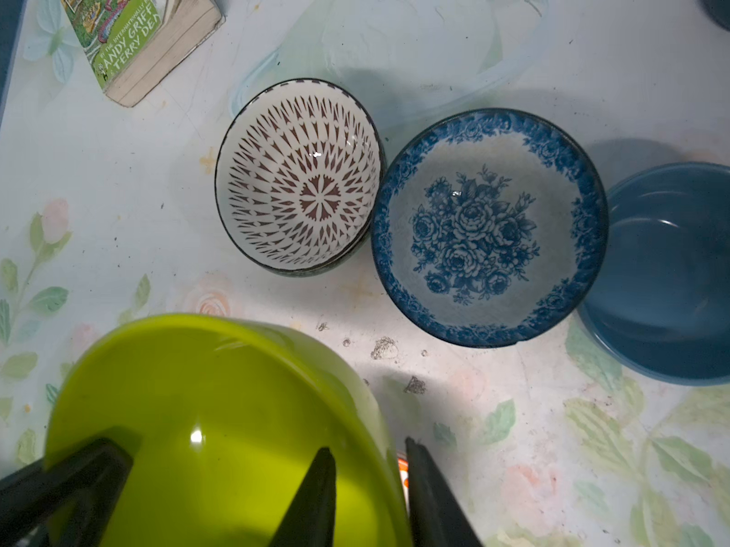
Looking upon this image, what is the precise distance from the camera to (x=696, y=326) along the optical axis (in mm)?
196

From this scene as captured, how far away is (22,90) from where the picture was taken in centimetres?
36.0

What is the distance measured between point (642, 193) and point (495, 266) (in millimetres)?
106

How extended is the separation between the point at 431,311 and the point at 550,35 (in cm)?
22.5

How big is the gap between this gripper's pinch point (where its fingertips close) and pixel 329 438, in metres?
0.026

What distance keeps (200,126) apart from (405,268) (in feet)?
0.838

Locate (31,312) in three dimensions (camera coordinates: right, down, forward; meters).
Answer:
(-0.360, 0.039, 0.325)

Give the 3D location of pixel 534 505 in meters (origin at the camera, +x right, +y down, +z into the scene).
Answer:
(0.120, 0.153, 0.216)

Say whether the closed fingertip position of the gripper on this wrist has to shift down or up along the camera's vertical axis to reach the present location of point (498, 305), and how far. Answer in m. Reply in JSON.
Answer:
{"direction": "up", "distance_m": 0.034}

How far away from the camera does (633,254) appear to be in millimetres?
209

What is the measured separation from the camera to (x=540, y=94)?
23.9 centimetres

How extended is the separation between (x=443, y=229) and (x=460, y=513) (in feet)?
0.534

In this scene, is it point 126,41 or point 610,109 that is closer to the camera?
point 610,109

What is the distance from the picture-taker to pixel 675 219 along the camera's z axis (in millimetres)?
208

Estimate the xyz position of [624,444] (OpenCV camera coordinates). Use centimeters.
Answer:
(17.7, 10.9, 20.9)

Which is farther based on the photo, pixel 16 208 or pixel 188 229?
pixel 16 208

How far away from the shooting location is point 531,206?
0.617 feet

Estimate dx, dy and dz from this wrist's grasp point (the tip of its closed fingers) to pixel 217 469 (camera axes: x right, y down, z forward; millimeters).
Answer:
(-62, 25, 34)

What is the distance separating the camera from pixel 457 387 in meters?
0.233

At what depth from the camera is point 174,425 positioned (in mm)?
121

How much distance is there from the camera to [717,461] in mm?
198

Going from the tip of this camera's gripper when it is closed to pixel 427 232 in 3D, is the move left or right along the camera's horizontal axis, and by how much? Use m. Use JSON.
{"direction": "right", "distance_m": 0.041}

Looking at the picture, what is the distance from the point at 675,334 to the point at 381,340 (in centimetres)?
19.3

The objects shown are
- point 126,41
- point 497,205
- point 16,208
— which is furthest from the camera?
point 16,208

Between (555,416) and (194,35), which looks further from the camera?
(194,35)

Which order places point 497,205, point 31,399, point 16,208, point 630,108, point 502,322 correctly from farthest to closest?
point 16,208, point 31,399, point 630,108, point 497,205, point 502,322

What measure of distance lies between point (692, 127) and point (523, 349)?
0.182 m
